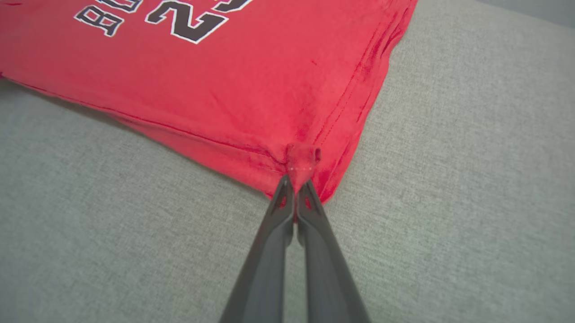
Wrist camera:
[INFO] viewer distance to pixel [145, 29] (m): 0.200
[INFO] less depth (pixel [467, 216] vs pixel [532, 136]): pixel [467, 216]
[INFO] estimated 3D distance, pixel [532, 136] to pixel [145, 29] (m): 0.329
[INFO] camera range to pixel [343, 47] (m): 0.180
[INFO] camera range to pixel [126, 44] (m): 0.193
[INFO] pixel [343, 47]–pixel [98, 258] distance (m): 0.229
[INFO] pixel [98, 258] range from camera (m): 0.132
[INFO] distance from pixel [103, 207] to pixel [467, 216] (m): 0.229
